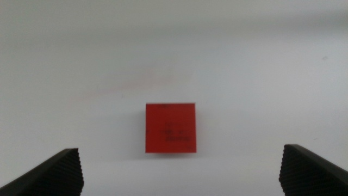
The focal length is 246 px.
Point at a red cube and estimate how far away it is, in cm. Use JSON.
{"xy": [170, 128], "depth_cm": 25.8}
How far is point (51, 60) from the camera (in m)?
0.307
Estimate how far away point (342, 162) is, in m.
0.282
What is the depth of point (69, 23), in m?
0.312
